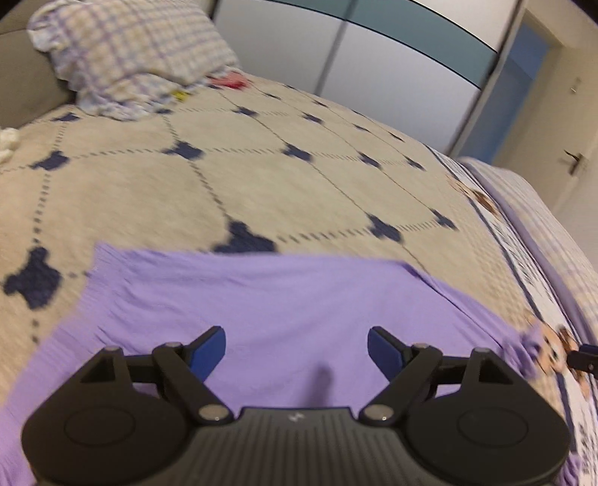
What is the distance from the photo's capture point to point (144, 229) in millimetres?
241

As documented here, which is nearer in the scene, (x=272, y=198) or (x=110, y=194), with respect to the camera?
(x=110, y=194)

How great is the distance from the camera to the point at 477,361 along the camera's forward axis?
0.07 metres

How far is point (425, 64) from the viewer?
1.26 meters

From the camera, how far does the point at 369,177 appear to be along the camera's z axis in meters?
0.54

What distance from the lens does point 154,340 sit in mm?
158

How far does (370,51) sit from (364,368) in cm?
164.9

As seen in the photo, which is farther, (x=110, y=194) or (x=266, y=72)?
(x=266, y=72)

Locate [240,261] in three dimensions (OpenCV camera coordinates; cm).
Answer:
(-5.1, 1.6, 24.2)

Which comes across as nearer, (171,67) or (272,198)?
(272,198)

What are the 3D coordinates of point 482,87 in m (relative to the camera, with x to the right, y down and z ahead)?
(1.120, -0.982, 1.258)

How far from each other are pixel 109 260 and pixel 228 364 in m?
0.12

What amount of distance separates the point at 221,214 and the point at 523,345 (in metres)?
0.40

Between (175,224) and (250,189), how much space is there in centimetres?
11.9

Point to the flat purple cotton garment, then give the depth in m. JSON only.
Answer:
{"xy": [261, 300], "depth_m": 0.216}

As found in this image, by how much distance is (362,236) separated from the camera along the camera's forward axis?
13.80 inches

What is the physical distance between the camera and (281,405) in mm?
156

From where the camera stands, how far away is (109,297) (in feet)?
0.55
